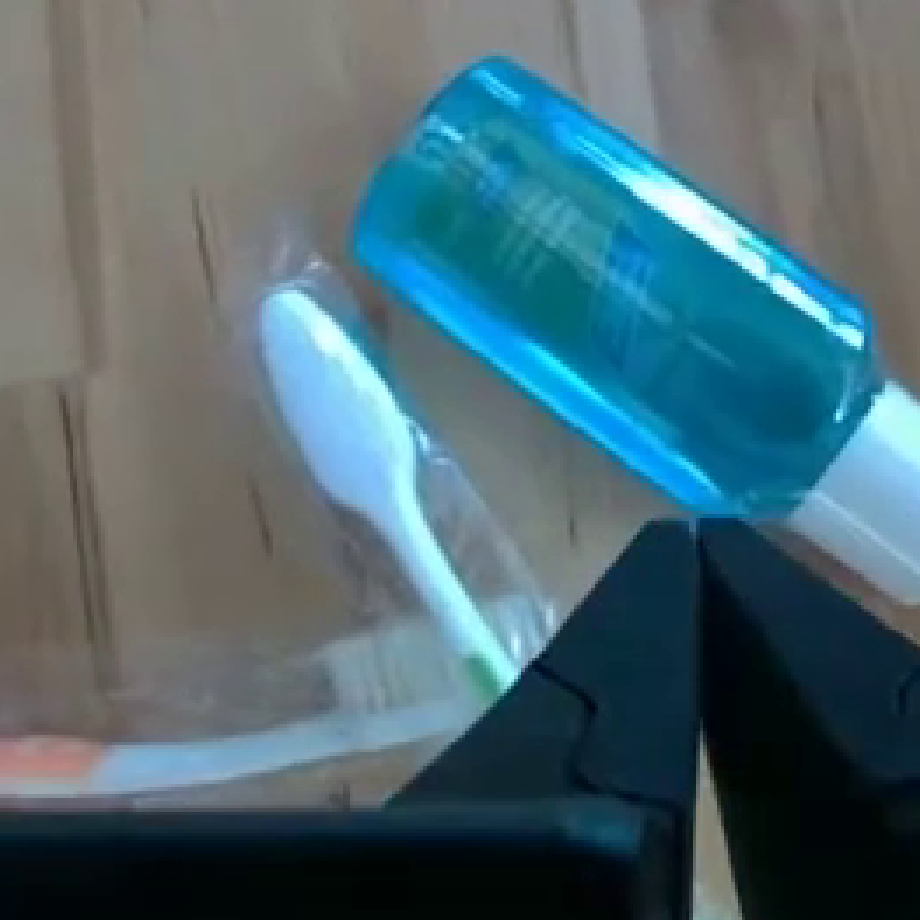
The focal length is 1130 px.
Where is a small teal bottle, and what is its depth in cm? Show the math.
Pixel: (571, 260)
Endpoints: (611, 448), (765, 236)
Span in pixels = sqrt((765 - 611)**2 + (448 - 236)**2) = 262 px
True span ~ 3.4 cm
Depth = focal length * true span / span in pixels = 1130 * 3.4 / 262 = 14.7 cm
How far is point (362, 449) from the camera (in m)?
0.14
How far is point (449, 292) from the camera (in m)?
0.15
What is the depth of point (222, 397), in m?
0.17
